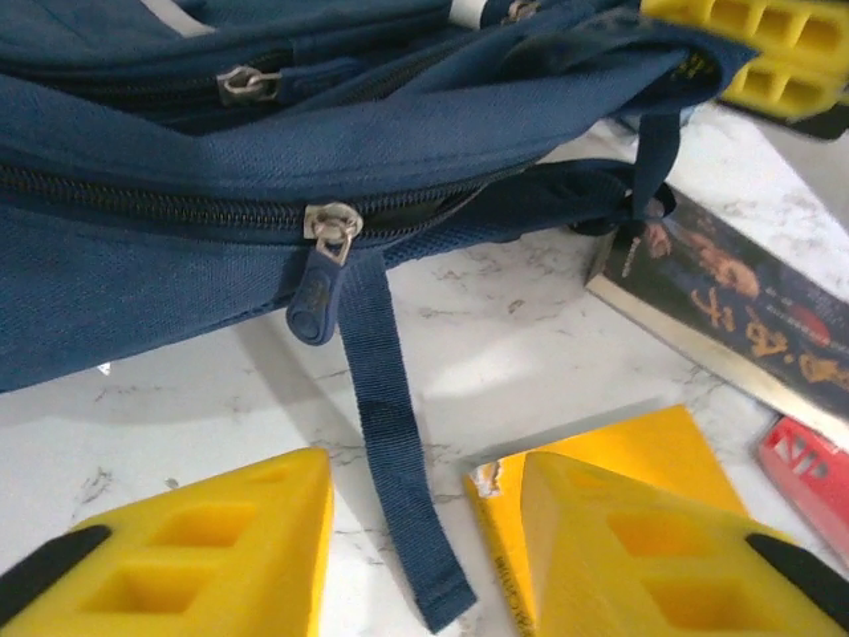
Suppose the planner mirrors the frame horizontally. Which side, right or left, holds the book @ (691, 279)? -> Left.
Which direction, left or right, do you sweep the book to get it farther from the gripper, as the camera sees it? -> Right.
